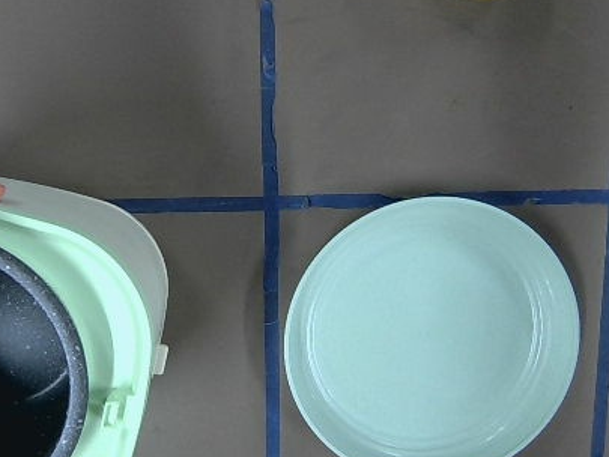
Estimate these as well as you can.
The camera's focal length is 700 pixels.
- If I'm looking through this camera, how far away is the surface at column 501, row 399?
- Close to 0.500 metres.
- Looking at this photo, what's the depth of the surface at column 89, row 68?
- It's about 0.450 metres away.
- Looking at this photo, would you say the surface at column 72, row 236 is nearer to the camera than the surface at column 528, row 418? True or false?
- True
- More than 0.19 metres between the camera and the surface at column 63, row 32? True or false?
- True
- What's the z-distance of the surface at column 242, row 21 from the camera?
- Estimated at 0.454 metres.
